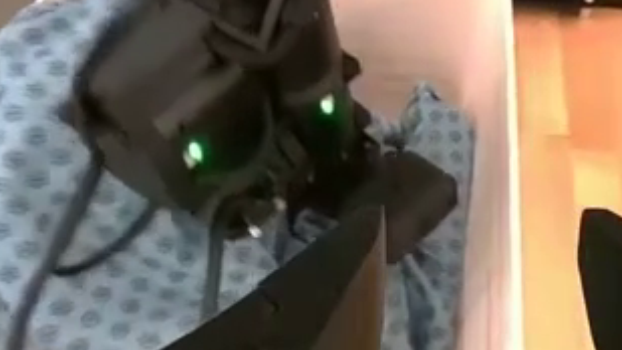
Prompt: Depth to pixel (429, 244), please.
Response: 39.3 cm

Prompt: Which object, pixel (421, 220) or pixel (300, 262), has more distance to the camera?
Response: pixel (421, 220)

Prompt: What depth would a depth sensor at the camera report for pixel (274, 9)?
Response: 24.8 cm

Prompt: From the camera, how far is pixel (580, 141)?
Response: 55.5 cm

